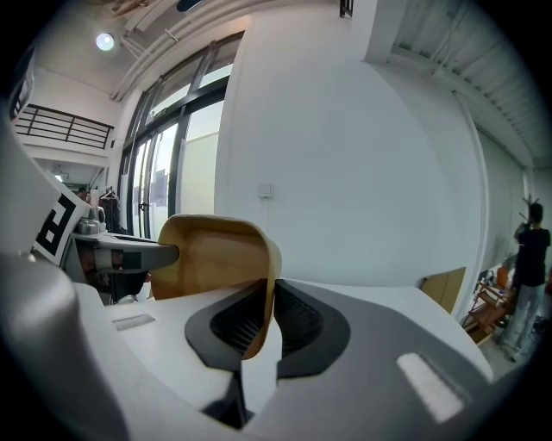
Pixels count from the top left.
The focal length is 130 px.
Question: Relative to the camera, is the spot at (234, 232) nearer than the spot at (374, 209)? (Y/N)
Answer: Y

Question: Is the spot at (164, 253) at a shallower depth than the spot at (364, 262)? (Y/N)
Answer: Y

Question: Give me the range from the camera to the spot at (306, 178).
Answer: around 69.5 cm

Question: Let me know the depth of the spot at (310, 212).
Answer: around 70.1 cm

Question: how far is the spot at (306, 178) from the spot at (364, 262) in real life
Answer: around 57.6 cm

